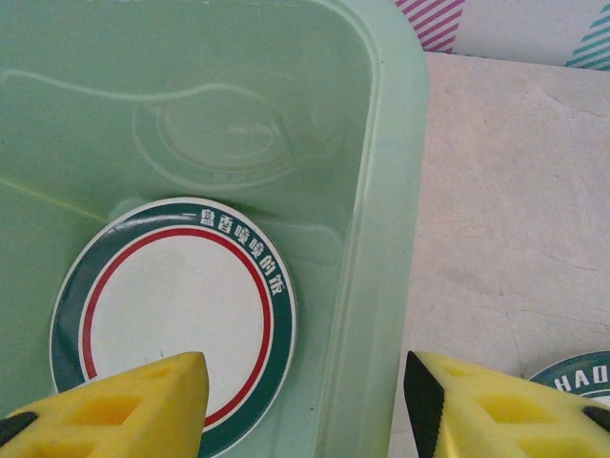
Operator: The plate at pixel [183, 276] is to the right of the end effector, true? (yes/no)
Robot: No.
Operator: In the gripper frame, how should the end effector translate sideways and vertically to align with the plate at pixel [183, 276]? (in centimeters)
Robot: Left 8.7cm; down 7.6cm.
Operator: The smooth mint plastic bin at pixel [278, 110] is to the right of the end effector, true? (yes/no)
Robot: No.
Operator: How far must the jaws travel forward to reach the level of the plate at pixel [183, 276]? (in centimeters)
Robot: 15.9cm.
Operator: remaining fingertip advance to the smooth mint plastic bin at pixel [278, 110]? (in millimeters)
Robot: 105mm.
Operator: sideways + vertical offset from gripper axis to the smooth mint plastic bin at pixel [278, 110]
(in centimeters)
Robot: Left 1.2cm; up 4.7cm.
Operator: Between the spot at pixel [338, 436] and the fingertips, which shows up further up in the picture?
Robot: The fingertips.
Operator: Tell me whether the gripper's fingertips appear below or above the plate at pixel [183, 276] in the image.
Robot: Below.
